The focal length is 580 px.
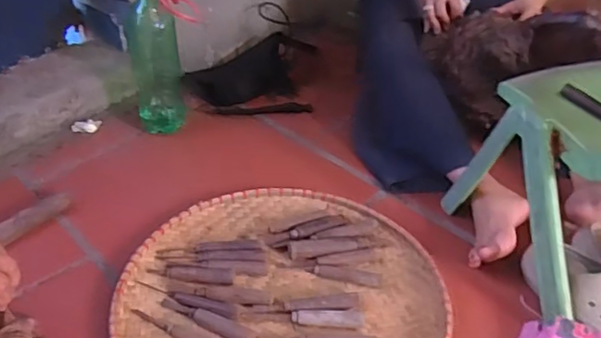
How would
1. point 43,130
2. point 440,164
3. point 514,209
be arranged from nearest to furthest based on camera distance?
point 514,209, point 440,164, point 43,130

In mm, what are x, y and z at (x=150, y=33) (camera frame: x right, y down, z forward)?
(-314, -282, 1184)

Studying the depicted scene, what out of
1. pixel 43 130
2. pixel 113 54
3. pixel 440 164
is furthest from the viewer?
pixel 113 54

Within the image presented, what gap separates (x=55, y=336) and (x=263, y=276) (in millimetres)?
343

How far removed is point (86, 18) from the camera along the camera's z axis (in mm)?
1476

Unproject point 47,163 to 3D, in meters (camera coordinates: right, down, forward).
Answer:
(-0.549, -0.012, 1.206)

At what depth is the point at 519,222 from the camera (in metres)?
1.00

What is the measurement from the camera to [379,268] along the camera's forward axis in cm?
96.9

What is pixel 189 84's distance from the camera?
53.41 inches

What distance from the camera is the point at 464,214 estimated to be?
108.6cm

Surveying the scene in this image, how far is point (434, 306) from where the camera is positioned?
91.2cm

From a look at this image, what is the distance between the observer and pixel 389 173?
3.799 feet

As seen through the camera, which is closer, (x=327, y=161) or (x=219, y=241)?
(x=219, y=241)

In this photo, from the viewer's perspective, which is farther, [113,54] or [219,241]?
[113,54]

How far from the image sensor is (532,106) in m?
0.89

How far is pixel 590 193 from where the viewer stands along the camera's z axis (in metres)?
1.05

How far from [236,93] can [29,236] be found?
1.955ft

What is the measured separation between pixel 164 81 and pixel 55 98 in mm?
272

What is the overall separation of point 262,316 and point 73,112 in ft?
2.40

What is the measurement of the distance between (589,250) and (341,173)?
0.46m

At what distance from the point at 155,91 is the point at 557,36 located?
80.7 centimetres

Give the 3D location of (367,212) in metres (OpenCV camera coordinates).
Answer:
(0.117, 0.079, 1.062)

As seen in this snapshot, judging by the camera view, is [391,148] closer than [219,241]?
No
